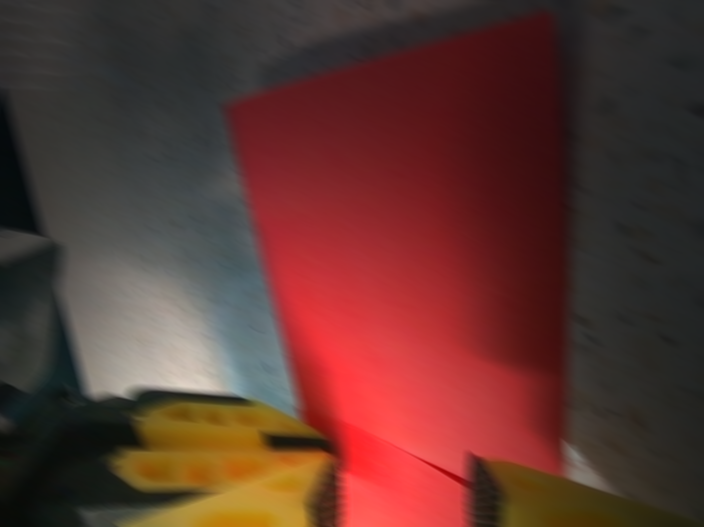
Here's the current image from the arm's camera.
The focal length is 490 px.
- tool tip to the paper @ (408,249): 5.1 cm
